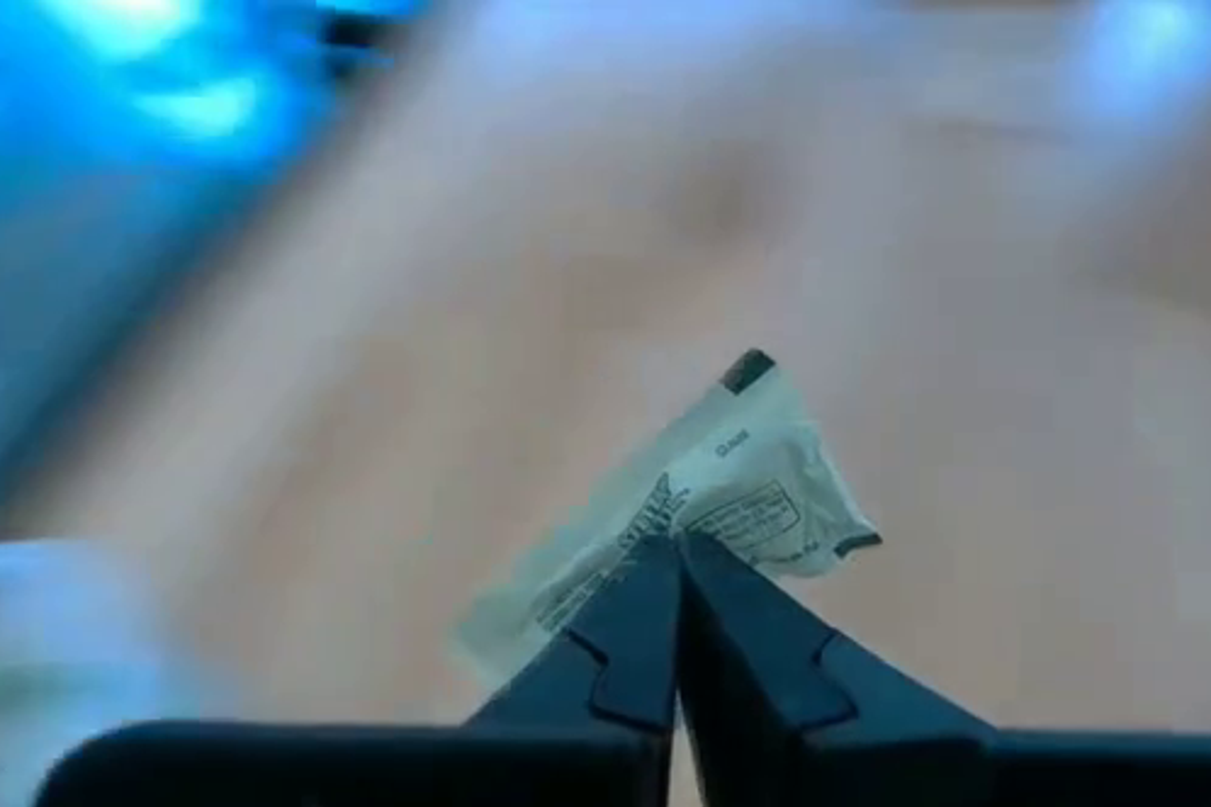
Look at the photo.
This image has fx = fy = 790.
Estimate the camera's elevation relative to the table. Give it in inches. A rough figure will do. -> 10 in
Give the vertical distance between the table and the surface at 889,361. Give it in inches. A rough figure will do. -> 0 in
